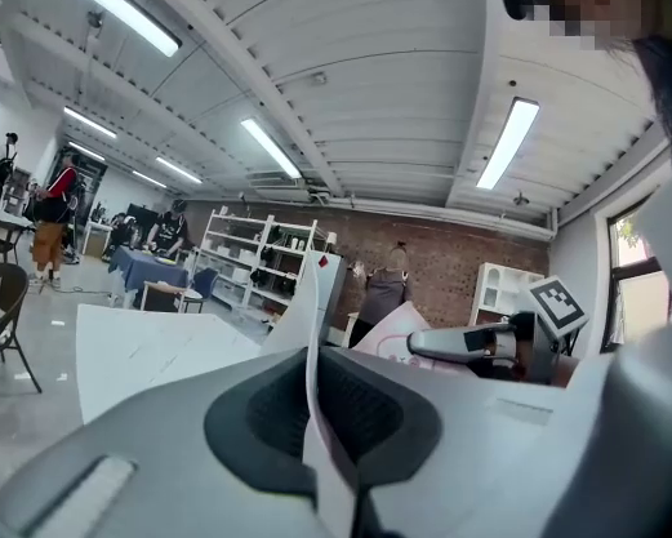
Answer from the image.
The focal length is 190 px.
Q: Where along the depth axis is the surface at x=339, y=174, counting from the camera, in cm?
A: 301.4
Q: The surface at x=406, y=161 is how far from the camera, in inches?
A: 91.7
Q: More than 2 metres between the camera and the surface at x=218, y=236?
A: Yes
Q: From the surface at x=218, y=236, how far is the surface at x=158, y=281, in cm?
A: 297.1
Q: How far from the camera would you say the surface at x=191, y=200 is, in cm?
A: 506.4
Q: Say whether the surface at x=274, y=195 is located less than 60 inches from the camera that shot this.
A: No
